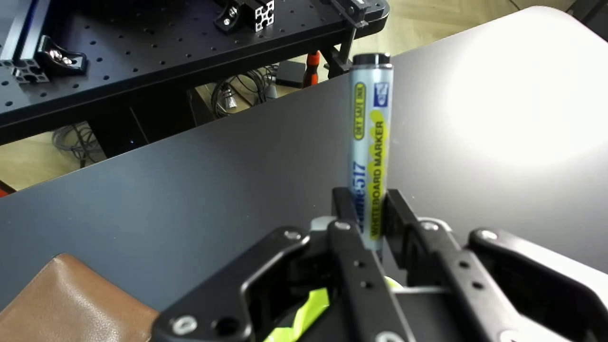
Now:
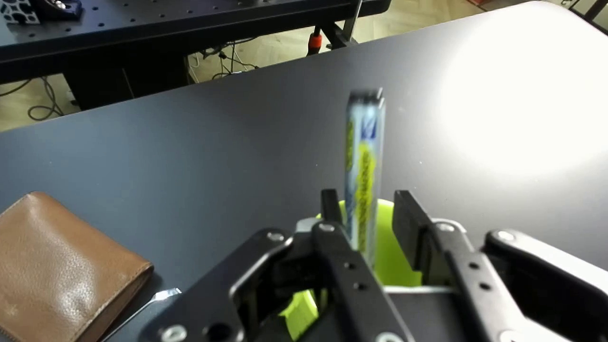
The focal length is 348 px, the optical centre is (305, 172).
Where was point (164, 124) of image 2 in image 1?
[171, 172]
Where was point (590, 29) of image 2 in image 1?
[593, 33]
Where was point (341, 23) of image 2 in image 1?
[338, 46]
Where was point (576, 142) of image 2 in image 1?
[570, 164]
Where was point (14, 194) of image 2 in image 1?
[41, 252]
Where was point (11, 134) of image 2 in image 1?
[33, 192]
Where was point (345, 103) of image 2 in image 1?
[342, 137]
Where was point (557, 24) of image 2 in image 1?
[558, 30]
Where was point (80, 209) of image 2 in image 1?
[100, 264]
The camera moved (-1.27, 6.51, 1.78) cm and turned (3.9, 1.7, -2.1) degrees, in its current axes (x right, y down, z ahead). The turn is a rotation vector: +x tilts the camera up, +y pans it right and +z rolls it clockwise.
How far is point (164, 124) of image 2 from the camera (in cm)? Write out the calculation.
In image 1: (171, 172)
Lens distortion: small
Corrected for the turn = (171, 172) rotated by (-3.9, -1.7, 2.1) degrees = (158, 191)
Disparity in y = 191 - 124 = 67 px
Pixels from centre = 191 - 172 = 19 px
Depth = (focal length * move down - pixels from centre * move ahead) / disparity = (348 * 6.51 - 19 * 1.78) / 67 = (2265.48 - 33.82) / 67 = 2231.66 / 67 = 33.3 cm
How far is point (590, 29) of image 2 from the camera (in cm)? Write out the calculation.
In image 1: (593, 33)
Lens distortion: small
Corrected for the turn = (593, 33) rotated by (-3.9, -1.7, 2.1) degrees = (574, 73)
Disparity in y = 73 - 29 = 44 px
Pixels from centre = 73 - 172 = -99 px
Depth = (focal length * move down - pixels from centre * move ahead) / disparity = (348 * 6.51 - (-99) * 1.78) / 44 = (2265.48 - (-176.22)) / 44 = 2441.7 / 44 = 55.5 cm
